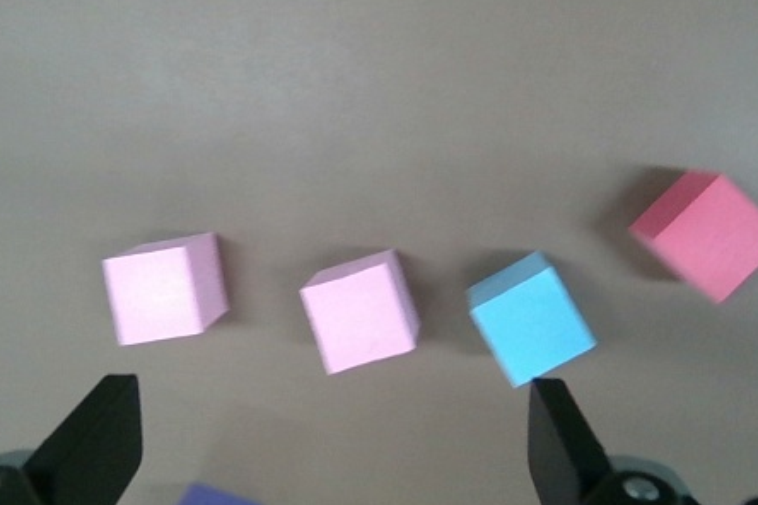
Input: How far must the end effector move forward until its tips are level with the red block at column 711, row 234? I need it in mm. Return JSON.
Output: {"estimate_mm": 256}
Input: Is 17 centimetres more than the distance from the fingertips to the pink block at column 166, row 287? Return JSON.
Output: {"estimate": false}
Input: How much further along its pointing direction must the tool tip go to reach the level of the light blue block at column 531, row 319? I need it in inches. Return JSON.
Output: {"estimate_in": 10.4}
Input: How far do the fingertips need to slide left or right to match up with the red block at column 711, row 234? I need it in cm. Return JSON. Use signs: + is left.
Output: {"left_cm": -22.3}
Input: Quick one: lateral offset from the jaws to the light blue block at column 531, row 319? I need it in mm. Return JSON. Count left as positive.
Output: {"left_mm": -112}
